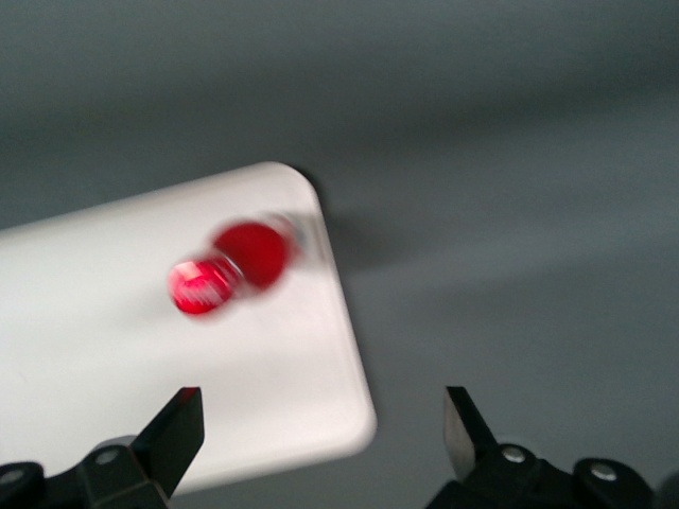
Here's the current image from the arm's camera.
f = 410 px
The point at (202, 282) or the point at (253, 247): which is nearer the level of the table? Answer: point at (253, 247)
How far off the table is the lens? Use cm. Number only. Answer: 35.4
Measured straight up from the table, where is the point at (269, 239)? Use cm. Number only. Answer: 8.9
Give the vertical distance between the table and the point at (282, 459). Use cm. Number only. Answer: 0.0
